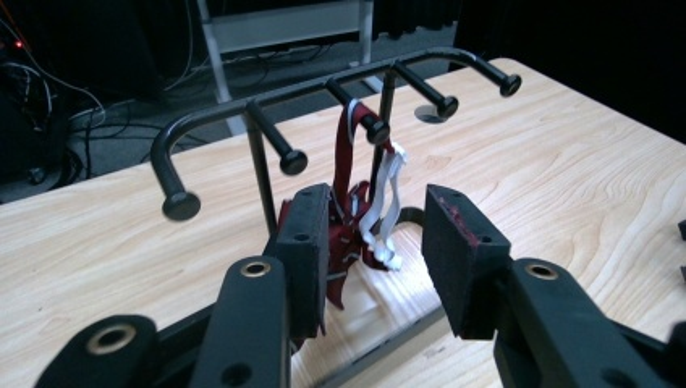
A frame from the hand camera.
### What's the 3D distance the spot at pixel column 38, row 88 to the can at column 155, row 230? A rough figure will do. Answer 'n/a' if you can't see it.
n/a

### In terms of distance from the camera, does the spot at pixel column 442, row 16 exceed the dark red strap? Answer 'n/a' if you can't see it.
Yep.

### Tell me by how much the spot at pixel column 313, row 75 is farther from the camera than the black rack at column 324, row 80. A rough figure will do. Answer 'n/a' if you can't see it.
5 ft.

